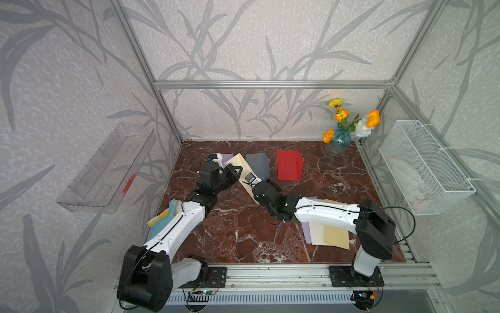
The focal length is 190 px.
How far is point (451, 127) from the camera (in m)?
0.697
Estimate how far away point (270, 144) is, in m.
1.220
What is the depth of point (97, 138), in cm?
66.0
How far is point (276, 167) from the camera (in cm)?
110.0
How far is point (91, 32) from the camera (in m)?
0.639
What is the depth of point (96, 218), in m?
0.661
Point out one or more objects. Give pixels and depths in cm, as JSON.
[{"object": "lilac envelope with gold seal", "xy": [224, 159], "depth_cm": 79.1}, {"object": "grey envelope with gold seal", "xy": [259, 163], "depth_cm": 112.0}, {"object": "pale yellow envelope", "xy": [237, 161], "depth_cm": 84.6}, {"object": "red envelope", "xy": [290, 162], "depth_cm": 112.3}, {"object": "white cloth in basket", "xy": [413, 185], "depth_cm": 77.3}, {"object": "orange and yellow flowers", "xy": [362, 127], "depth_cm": 82.9}]
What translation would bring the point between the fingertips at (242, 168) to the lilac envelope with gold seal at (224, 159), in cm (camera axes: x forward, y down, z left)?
-3.4, -3.8, 7.1
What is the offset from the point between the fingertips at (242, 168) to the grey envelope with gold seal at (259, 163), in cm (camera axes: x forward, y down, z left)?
29.5, -1.0, -6.6
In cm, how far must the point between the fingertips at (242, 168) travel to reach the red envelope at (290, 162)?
38.8
